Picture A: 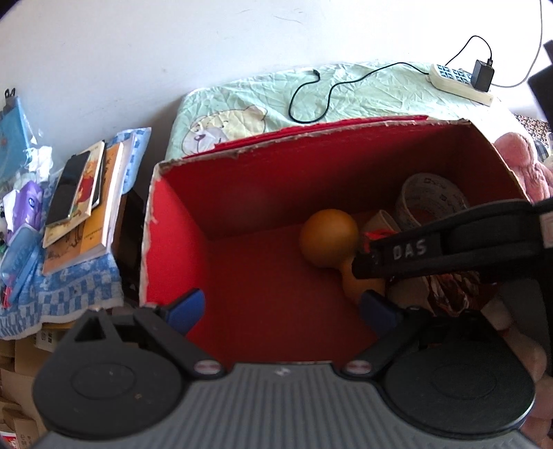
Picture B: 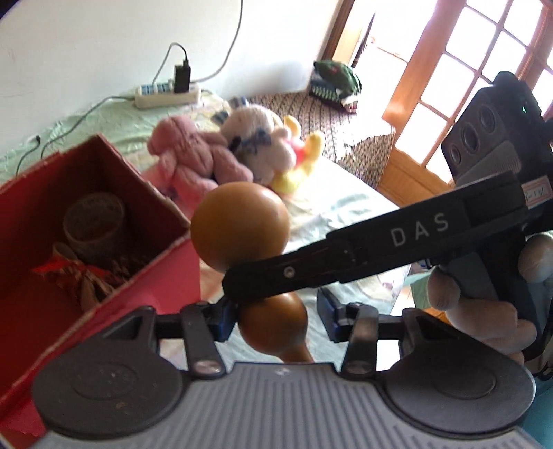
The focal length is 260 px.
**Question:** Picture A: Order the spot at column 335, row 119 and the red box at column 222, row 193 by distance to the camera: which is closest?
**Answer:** the red box at column 222, row 193

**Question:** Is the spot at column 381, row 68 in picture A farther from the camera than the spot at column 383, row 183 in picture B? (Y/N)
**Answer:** N

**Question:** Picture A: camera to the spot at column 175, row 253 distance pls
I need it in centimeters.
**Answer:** 18.2 cm

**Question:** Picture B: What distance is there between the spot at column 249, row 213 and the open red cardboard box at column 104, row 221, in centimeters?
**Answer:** 27.2 cm

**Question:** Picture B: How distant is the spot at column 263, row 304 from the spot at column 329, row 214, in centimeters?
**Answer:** 33.4 cm

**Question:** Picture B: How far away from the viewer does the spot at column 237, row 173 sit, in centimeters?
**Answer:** 29.5 cm

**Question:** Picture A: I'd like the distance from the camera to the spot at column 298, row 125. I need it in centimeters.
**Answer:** 37.8 cm

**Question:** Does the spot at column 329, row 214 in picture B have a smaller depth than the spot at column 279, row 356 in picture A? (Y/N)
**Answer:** N

